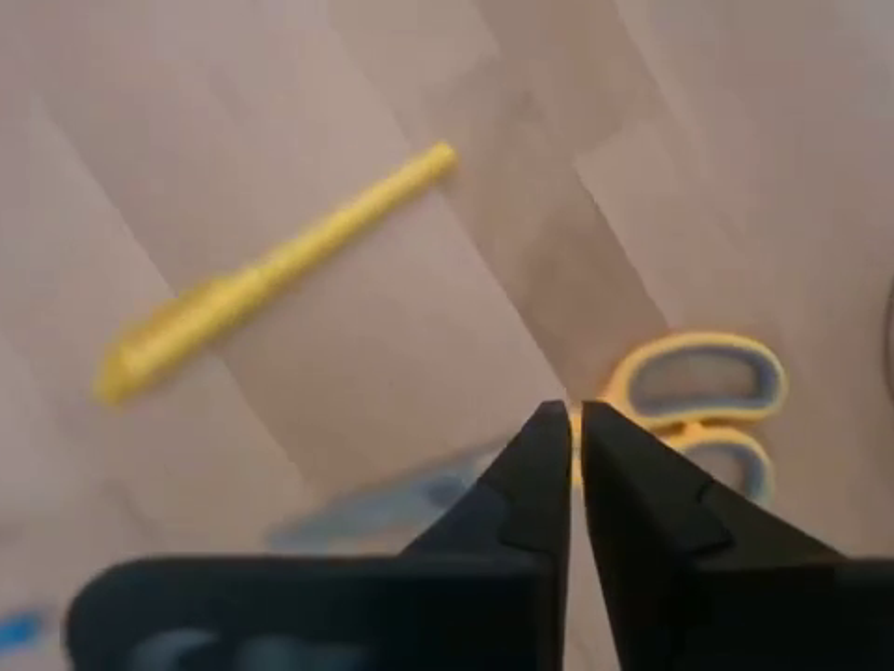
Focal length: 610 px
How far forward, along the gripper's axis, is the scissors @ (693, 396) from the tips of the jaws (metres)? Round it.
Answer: Around 0.11 metres to go.
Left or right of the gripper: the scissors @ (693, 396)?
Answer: I'd say right.
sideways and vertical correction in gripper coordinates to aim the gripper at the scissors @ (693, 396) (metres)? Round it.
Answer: The gripper should go 0.06 metres right and 0.05 metres down.
